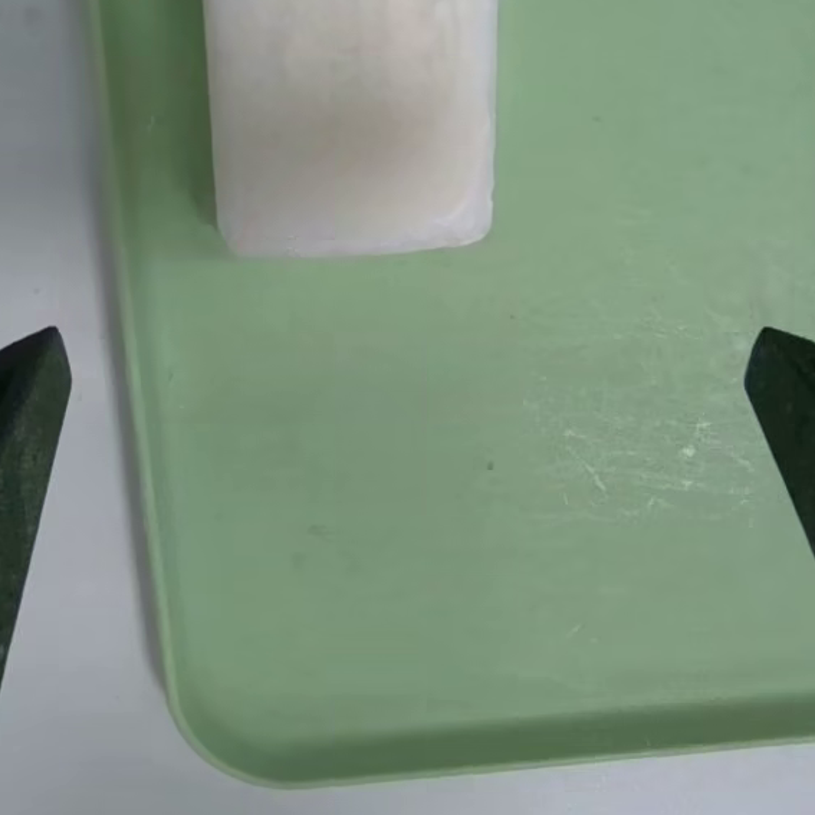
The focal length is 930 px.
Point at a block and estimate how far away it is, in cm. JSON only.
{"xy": [351, 58], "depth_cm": 18.7}
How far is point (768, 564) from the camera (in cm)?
25.9
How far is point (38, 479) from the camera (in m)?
0.112
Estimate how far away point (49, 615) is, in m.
0.251
